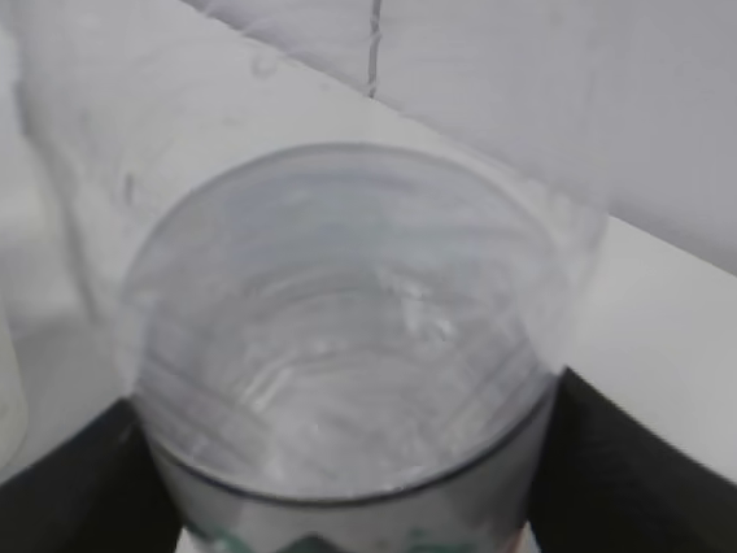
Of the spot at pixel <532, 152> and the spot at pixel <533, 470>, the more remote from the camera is the spot at pixel <532, 152>.
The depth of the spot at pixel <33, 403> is 24.3 cm.
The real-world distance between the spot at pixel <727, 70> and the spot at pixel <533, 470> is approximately 26.9 cm.
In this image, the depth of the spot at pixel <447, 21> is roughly 39.4 cm.
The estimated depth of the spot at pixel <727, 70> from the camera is 29.8 cm.
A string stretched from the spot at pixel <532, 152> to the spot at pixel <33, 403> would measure 30.1 cm.
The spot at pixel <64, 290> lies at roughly 29.5 cm from the camera.
